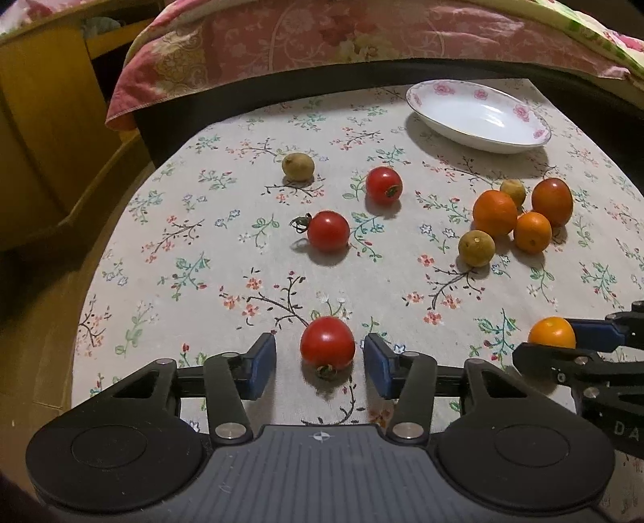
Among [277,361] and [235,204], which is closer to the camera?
[277,361]

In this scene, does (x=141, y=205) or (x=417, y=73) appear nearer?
(x=141, y=205)

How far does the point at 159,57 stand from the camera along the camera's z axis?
29.3 cm

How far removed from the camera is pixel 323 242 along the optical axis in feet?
0.66

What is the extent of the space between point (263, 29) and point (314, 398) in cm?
43.3

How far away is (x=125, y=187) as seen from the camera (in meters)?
0.76

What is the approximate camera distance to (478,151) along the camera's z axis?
275 millimetres

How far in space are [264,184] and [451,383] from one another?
0.24 m

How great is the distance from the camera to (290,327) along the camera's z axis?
0.18m

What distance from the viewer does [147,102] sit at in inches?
12.65

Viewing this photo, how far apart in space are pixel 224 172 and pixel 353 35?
0.26 metres

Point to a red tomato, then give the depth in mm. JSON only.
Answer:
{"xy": [327, 343], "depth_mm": 148}

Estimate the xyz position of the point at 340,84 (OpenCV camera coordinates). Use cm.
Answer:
(2.7, -26.8, 36.9)

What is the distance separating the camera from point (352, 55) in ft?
1.09

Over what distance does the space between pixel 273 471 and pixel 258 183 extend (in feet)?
0.85

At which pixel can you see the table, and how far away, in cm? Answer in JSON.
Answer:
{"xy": [169, 258], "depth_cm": 22.3}

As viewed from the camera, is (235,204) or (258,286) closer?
(258,286)

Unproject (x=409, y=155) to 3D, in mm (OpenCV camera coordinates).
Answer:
(89, -118, 280)

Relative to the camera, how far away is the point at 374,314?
0.18 meters
